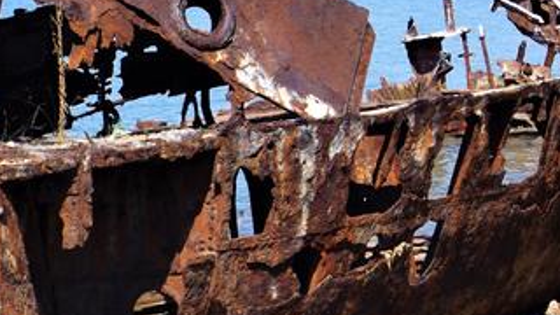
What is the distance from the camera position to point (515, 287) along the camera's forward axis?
8.55 m

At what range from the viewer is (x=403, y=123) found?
7100mm

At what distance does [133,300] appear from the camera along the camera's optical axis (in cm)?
705

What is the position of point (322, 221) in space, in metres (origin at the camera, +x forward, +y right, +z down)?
(6.71, 0.24, 0.35)

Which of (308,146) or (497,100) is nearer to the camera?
(308,146)

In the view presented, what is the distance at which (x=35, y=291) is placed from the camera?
21.0ft

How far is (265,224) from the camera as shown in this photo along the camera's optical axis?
21.6ft

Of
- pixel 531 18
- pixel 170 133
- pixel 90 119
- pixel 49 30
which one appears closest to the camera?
pixel 170 133

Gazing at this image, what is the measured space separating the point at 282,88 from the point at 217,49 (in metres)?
0.43

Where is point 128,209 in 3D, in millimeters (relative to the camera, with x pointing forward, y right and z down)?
(7059, -875, 297)

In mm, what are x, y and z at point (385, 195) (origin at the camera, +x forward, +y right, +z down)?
(8764, 769, 273)

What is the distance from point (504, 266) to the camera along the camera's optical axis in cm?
828

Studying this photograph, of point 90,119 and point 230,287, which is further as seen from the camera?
point 90,119

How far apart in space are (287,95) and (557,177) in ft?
9.00

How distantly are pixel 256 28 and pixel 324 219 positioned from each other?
1.12 m

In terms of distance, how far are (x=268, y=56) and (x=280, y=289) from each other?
1.27 metres

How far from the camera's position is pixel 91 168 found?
19.2ft

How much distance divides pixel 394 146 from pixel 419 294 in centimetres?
103

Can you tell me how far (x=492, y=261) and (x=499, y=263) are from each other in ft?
0.35

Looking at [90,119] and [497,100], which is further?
[90,119]

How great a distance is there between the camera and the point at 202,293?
20.7 ft

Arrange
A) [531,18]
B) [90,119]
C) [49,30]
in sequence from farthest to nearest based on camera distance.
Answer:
[90,119], [531,18], [49,30]

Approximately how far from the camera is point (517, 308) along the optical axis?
8.76m
